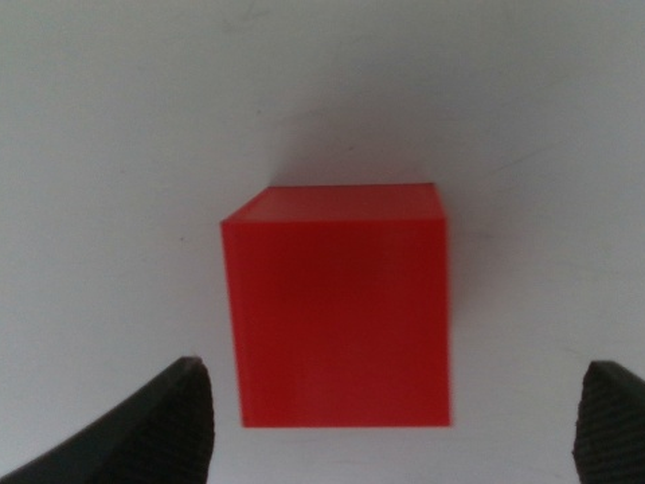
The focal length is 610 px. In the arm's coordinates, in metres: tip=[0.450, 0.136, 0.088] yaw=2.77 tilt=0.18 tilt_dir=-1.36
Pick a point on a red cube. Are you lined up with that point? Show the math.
Red cube: at (339, 305)
Going straight down, the gripper lands at: (400, 354)
Gap right in the picture ≈ -0.013 m
Gap up in the picture ≈ 0.012 m
Picture right, in the arm's axes = (cos(yaw), sin(yaw)) = (cos(2.77), sin(2.77)) = (-0.932, 0.363)
Picture up, in the arm's axes = (-sin(yaw), cos(yaw)) = (-0.363, -0.932)
Move = gap right × picture right + gap up × picture up = -0.013 × (-0.932, 0.363) + 0.012 × (-0.363, -0.932) = (0.008, -0.016) m
New position = tip + move = (0.450, 0.136) + (0.008, -0.016) = (0.458, 0.120) m
Length of the move = √(0.008² + (-0.016)²) = 0.018 m
Lined up (within 0.02 m)? 0.018 < 0.02, so yes
